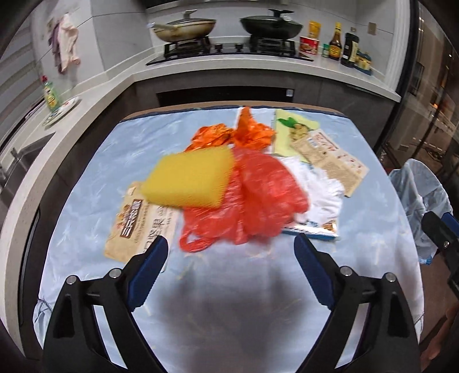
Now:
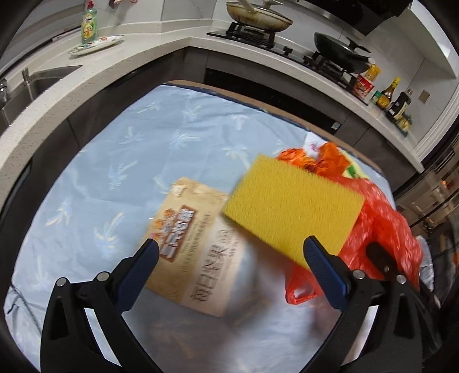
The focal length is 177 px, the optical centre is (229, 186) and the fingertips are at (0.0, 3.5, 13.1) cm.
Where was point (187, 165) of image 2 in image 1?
[136, 173]
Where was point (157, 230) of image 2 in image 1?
[120, 221]
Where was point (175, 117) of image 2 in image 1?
[128, 143]
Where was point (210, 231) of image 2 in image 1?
[152, 210]
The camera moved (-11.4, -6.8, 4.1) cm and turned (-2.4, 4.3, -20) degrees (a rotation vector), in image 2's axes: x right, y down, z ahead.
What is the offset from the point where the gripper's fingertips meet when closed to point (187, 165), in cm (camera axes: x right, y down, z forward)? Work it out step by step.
Same point in image 1: (136, 173)
Lens distortion: too large to triangulate
Estimated depth ≈ 23.8 cm
Right of the camera ≈ -5.9 cm
Down from the camera ≈ -2.9 cm
From the fingertips = (right, down, depth) - fingertips = (-5.9, -2.9, 23.8) - (0.0, 3.5, 13.1) = (-5.9, -6.4, 10.7) cm
Between the fingers? no
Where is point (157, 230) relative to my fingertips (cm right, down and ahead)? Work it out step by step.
Same point in image 1: (120, 221)
Lens distortion: too large to triangulate
Estimated depth ≈ 17.9 cm
Right of the camera ≈ -8.0 cm
Down from the camera ≈ 4.8 cm
From the fingertips = (right, down, depth) - fingertips = (-8.0, 4.8, 17.9) - (0.0, 3.5, 13.1) = (-8.0, 1.3, 4.8) cm
Between the fingers? no
